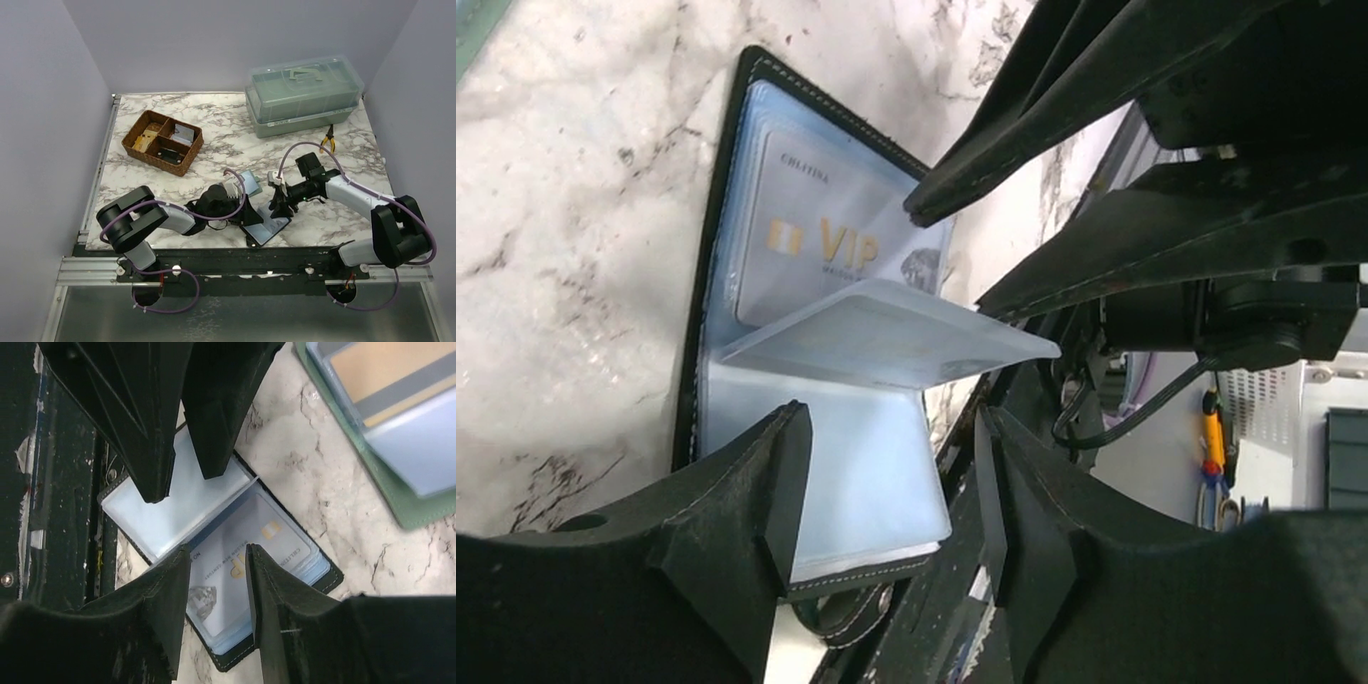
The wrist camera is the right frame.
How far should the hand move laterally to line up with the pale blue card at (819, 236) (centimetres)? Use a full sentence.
Relative to the jaws, the side-to-side position of the pale blue card at (819, 236) is 2.3 centimetres left.

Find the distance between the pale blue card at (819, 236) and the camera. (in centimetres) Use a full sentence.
The distance between the camera and the pale blue card at (819, 236) comes out to 17.0 centimetres.

